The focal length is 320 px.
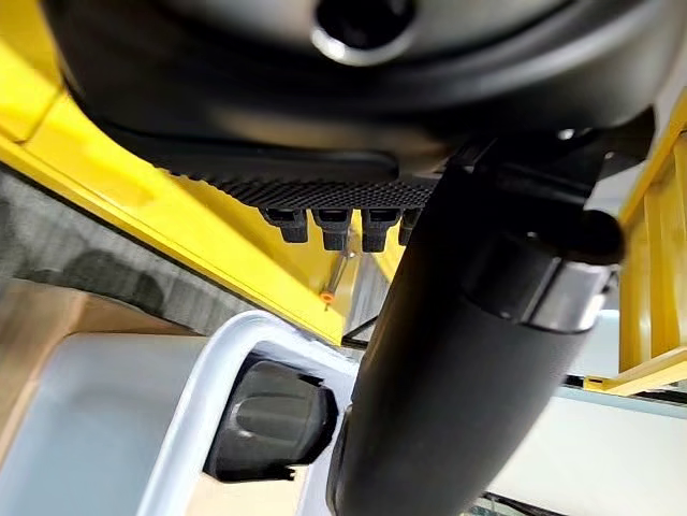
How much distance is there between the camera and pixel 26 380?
35.5 cm

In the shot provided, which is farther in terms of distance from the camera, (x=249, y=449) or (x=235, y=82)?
(x=249, y=449)

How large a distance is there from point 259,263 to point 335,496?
2.010 feet

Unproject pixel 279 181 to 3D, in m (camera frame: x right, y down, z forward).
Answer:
(-0.016, -0.019, 0.068)

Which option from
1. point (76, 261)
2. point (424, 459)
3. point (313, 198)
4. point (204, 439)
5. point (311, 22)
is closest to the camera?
point (311, 22)

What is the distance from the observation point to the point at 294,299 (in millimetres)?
784

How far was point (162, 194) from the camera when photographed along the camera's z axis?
465 mm

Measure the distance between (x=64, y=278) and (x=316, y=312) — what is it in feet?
1.672

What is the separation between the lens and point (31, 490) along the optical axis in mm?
279

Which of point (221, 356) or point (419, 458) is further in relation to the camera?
point (221, 356)

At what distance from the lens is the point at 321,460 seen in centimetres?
53.8

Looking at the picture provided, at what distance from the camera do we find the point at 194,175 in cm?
6.1

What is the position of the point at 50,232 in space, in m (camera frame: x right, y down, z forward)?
(-0.460, -0.058, 0.488)

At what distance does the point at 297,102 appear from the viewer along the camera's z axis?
0.149ft

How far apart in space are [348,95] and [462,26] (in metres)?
0.016

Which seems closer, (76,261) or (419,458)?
(419,458)

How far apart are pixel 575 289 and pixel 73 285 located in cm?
68.2

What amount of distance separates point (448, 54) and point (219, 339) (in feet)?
0.812

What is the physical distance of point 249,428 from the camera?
14.78 inches

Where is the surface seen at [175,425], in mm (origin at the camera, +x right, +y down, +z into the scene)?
(-123, 103, 220)

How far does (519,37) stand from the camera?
0.126ft

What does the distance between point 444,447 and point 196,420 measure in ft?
0.699

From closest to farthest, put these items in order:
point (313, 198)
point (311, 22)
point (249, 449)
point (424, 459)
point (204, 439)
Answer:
point (311, 22), point (424, 459), point (313, 198), point (204, 439), point (249, 449)
